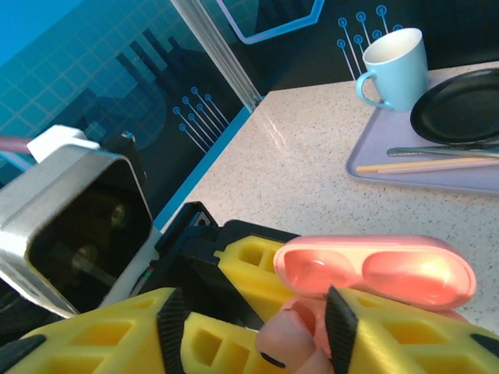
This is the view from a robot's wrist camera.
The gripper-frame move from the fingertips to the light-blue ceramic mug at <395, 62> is 7.9 inches right, 1.8 inches up and 15.6 inches forward.
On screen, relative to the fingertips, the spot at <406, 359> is lower.
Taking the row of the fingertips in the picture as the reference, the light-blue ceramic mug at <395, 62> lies above it.
